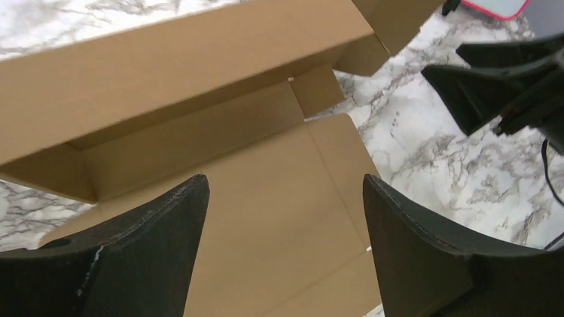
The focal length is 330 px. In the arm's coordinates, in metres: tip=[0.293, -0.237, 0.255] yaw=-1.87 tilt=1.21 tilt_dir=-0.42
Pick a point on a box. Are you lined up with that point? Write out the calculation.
Box: at (174, 99)
Spot straight below the gripper: (231, 220)
Offset right in the picture: about -0.056 m
Offset up in the picture: about 0.060 m
Picture right, in the arm's axes = (cos(yaw), sin(yaw)) = (cos(-1.87), sin(-1.87)) = (-0.295, -0.956)
Picture up, in the arm's axes = (-sin(yaw), cos(yaw)) = (0.956, -0.295)
Move = offset right * picture right + offset up * picture up = -0.056 * (-0.295, -0.956) + 0.060 * (0.956, -0.295) = (0.074, 0.036) m
Goal = tip + move = (0.293, -0.237) + (0.074, 0.036) = (0.367, -0.201) m
Distance to move = sqrt(0.074^2 + 0.036^2) = 0.082 m
Lined up (within 0.02 m)? 0.082 >= 0.02, so no
